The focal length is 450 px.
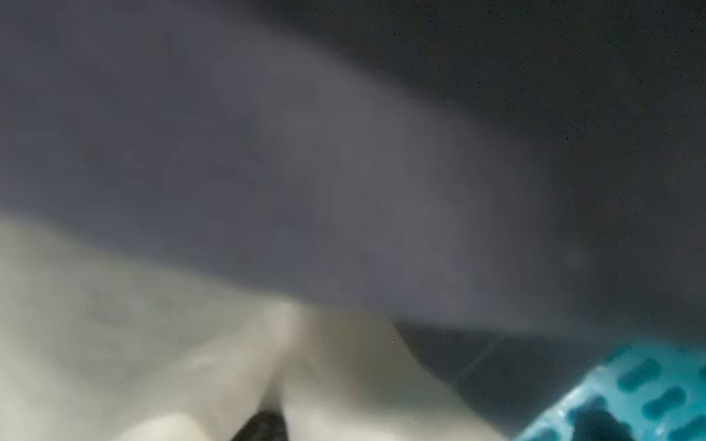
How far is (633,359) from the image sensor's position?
0.098 meters

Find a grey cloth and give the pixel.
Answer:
[268, 90]

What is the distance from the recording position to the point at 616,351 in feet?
0.310

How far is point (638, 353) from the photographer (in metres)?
0.097

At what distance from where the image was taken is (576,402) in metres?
0.106
